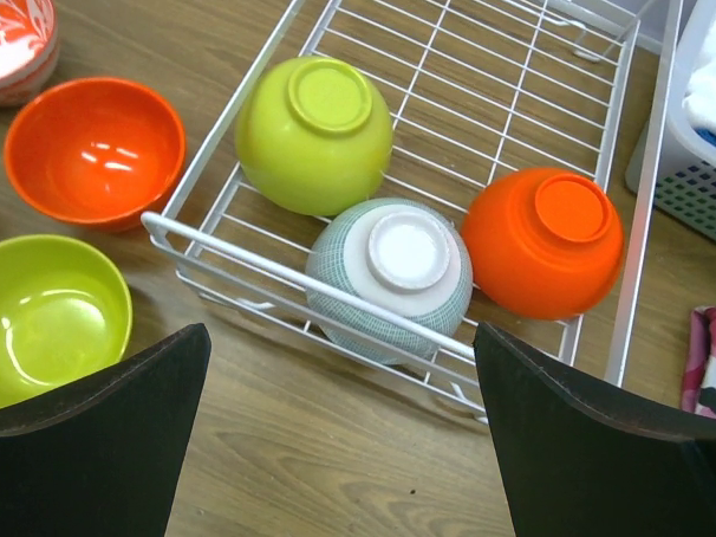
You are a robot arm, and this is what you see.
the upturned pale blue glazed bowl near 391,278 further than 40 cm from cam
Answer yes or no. No
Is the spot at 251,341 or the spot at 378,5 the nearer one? The spot at 251,341
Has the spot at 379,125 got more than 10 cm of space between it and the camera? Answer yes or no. Yes
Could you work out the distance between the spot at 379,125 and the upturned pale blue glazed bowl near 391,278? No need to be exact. 11 cm
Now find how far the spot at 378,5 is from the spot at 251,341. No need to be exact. 35 cm
